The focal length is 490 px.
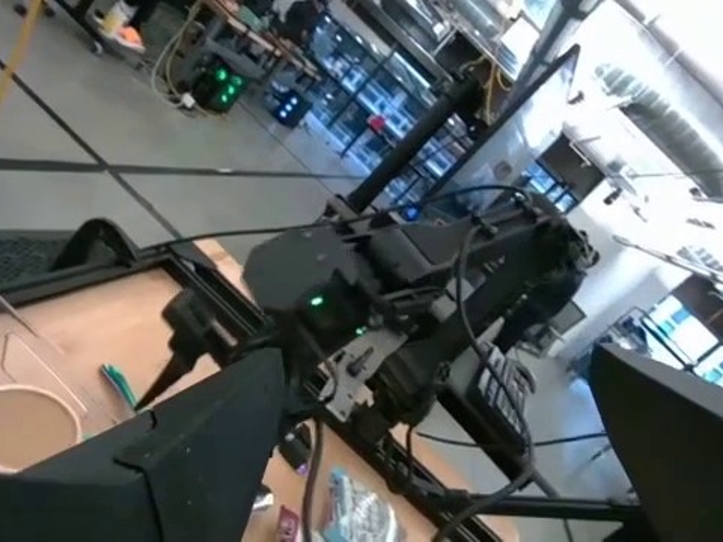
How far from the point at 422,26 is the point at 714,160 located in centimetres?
286.5

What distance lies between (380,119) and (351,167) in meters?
0.574

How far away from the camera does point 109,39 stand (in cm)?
378.8

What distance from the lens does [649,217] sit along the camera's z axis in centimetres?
459.2

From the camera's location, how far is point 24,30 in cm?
95.5

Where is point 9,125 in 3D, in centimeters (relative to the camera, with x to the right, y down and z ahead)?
(-159.2, -65.9, 228.9)

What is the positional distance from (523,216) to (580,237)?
0.300ft

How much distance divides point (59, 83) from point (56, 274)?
3081 mm

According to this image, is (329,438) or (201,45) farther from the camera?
(201,45)

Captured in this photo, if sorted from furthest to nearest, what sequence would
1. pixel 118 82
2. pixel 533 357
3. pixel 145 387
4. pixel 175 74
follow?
pixel 533 357 > pixel 175 74 > pixel 118 82 > pixel 145 387

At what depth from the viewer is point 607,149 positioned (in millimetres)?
4673

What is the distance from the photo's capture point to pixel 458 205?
115.6 centimetres

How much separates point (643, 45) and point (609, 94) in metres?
0.429

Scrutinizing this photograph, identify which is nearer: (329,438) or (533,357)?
(329,438)

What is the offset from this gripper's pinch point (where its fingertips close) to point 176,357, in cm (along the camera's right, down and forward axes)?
(-16.2, 4.9, 28.5)

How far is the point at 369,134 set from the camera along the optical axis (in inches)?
198.22

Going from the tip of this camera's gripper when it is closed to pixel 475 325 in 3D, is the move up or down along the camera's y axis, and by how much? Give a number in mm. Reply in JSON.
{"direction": "down", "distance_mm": 49}

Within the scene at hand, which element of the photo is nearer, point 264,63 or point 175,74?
point 175,74

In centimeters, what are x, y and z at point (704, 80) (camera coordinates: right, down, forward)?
(274.3, -152.7, 373.9)

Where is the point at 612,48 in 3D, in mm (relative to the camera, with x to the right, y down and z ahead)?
(2052, -1818, 3872)

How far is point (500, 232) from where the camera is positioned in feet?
1.551

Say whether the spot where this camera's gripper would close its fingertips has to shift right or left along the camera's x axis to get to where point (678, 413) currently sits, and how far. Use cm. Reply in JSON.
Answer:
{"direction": "right", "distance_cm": 3.5}

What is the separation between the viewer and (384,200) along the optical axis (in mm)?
1159

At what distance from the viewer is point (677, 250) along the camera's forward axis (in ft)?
14.921

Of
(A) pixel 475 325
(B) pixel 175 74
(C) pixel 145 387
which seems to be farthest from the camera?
(B) pixel 175 74

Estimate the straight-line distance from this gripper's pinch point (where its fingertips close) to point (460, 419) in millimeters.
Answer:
916

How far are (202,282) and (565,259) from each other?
47.9 cm
